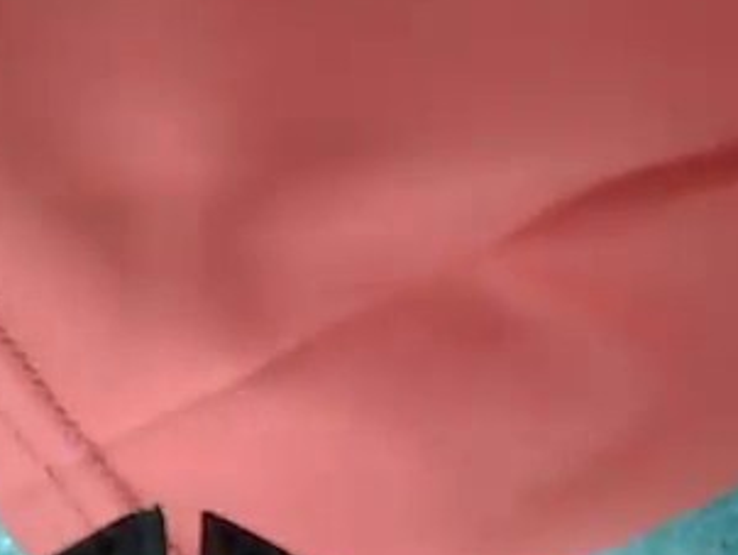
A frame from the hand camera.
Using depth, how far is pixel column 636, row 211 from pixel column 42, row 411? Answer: A straight line from pixel column 636, row 211 to pixel column 42, row 411 would be 9 centimeters long.
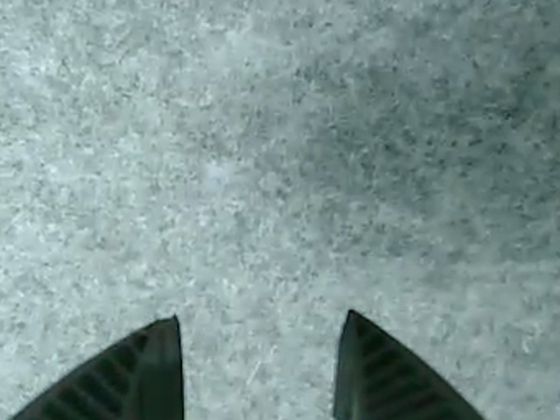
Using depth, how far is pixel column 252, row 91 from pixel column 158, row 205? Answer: A straight line from pixel column 252, row 91 to pixel column 158, row 205 would be 4 centimeters long.
